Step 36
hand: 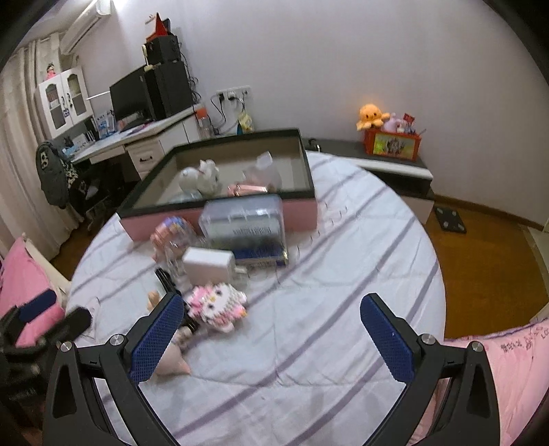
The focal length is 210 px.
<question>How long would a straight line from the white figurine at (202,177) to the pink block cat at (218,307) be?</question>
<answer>I get 8.6 in.</answer>
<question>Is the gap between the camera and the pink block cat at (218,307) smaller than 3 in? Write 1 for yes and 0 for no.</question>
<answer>0</answer>
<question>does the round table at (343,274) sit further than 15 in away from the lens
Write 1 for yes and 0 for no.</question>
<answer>0</answer>
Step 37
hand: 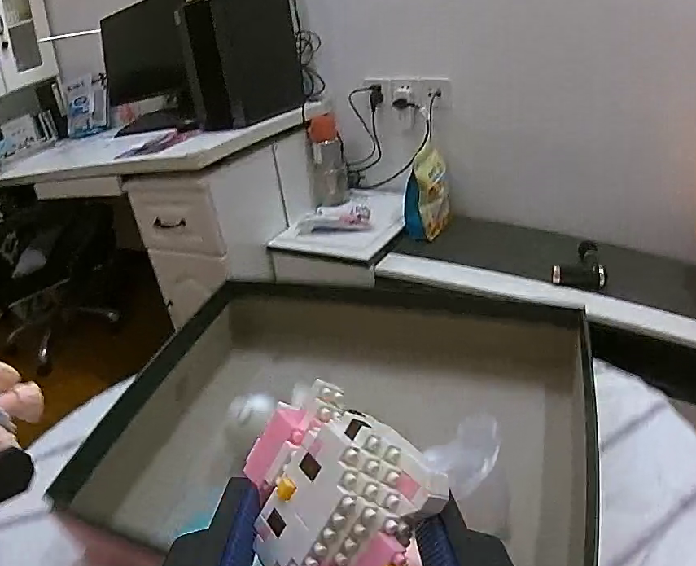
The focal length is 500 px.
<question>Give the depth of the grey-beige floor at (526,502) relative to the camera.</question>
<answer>That's 9.9 in.</answer>
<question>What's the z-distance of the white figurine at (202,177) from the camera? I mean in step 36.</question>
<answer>The white figurine at (202,177) sits about 12.4 in away.</answer>
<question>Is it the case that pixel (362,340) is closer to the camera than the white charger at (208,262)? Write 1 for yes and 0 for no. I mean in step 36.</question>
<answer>1</answer>
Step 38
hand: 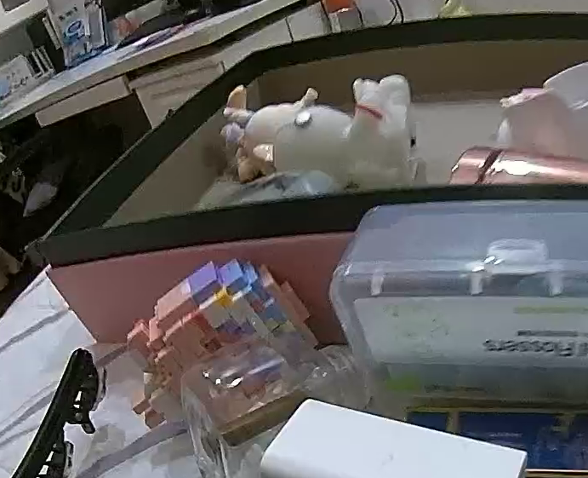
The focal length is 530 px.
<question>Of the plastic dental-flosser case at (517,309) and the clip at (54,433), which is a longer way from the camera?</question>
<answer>The clip, it's more distant.</answer>
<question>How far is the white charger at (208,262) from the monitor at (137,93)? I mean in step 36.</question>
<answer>Looks like 66.1 in.</answer>
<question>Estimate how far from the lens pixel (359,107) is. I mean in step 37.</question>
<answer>Roughly 54.6 in.</answer>
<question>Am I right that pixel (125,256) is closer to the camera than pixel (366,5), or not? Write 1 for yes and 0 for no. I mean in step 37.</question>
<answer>0</answer>
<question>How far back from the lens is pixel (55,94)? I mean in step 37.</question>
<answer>That's 79.2 in.</answer>
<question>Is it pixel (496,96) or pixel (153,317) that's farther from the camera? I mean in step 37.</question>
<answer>The more distant is pixel (153,317).</answer>
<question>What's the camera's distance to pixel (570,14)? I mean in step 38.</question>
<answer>Around 11.0 in.</answer>
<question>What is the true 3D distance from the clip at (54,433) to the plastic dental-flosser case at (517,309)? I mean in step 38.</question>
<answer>My estimate is 6.2 in.</answer>
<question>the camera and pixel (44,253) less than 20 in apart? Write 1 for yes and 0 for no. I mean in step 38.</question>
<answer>1</answer>
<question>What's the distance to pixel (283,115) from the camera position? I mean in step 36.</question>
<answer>Approximately 48.2 in.</answer>
